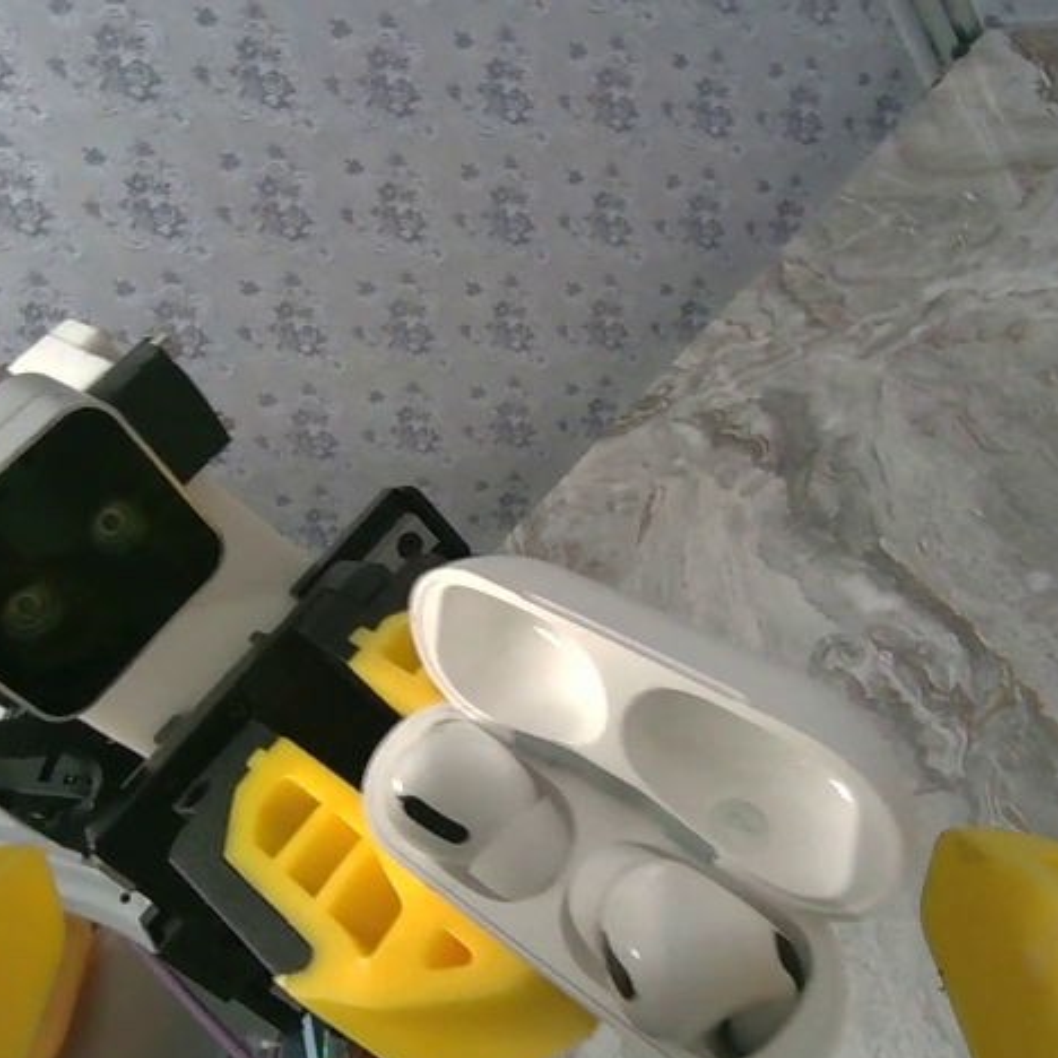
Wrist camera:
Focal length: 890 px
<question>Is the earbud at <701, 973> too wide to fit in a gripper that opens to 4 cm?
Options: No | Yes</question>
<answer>No</answer>
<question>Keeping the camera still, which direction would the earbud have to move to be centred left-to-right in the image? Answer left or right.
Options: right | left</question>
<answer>left</answer>
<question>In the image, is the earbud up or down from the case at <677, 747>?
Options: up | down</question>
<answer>down</answer>
